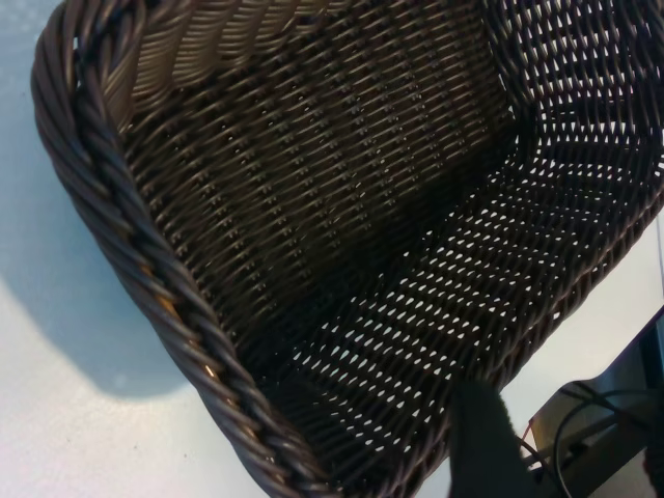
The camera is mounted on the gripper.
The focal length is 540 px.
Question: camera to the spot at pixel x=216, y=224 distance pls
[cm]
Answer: 22.4 centimeters

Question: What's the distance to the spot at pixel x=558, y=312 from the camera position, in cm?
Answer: 22.8 centimeters

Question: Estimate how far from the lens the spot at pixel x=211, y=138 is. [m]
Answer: 0.218 meters

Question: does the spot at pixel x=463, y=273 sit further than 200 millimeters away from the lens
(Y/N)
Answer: Y

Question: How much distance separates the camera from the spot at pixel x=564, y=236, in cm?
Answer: 25.8 centimeters

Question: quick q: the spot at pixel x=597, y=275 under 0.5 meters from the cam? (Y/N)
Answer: Y

